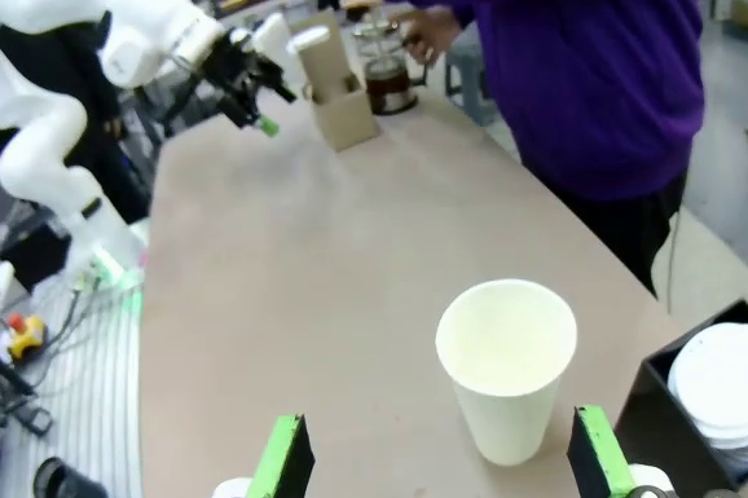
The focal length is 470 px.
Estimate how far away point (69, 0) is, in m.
0.51
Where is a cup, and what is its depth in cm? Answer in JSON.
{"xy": [506, 334], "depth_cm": 34.4}
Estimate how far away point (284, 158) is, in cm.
80.3
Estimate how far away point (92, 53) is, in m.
1.19
